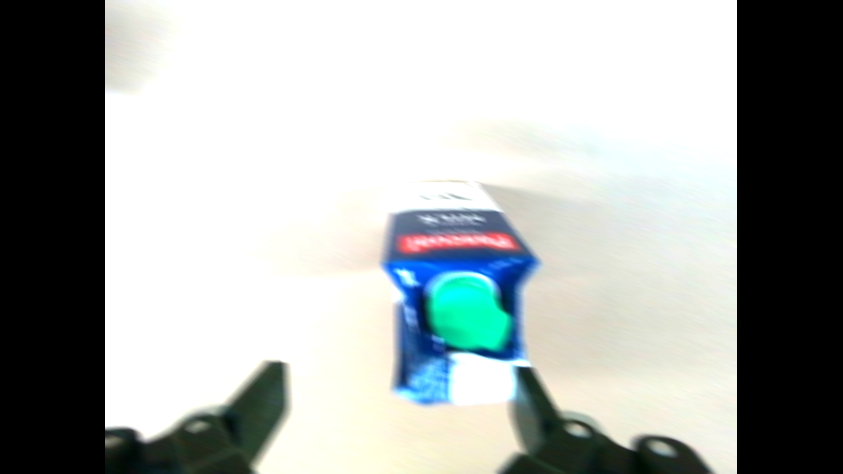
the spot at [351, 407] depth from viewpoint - 43.1 centimetres
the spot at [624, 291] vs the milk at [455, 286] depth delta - 23.5 centimetres
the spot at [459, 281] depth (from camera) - 16.8 centimetres
